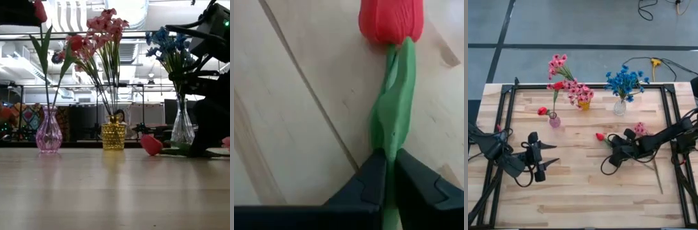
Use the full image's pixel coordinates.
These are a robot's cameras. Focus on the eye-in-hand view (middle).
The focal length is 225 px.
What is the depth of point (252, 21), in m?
0.128
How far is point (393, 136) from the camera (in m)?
0.100
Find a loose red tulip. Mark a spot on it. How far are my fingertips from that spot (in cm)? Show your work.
Where the fingertips would meet: pixel (393, 159), depth ~ 10.9 cm
Loose red tulip: pixel (391, 16), depth ~ 11.0 cm
Forward = object depth - fingertip depth = 11.0 - 10.9 = 0.1 cm
Right of the fingertips ~ -0.1 cm
Down from the fingertips ~ -7.0 cm
Distance = sqrt(forward**2 + right**2 + down**2) = sqrt(0.1**2 + (-0.1)**2 + (-7.0)**2) = 7.0 cm
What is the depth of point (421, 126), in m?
0.123
